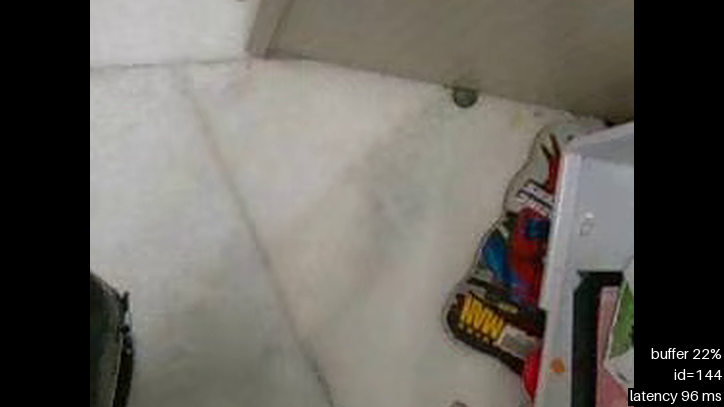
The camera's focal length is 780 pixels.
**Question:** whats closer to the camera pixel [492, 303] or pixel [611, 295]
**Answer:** Pixel [611, 295]

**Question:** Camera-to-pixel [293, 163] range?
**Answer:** 24.6 inches

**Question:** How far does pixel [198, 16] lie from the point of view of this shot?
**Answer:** 24.1 inches

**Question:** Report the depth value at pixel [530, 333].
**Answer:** 24.1 inches

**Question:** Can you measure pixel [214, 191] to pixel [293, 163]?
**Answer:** 2.6 inches

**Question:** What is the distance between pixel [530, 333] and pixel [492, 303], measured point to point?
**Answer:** 1.5 inches

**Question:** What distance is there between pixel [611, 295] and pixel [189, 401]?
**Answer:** 12.7 inches

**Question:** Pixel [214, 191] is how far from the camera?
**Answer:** 24.0 inches

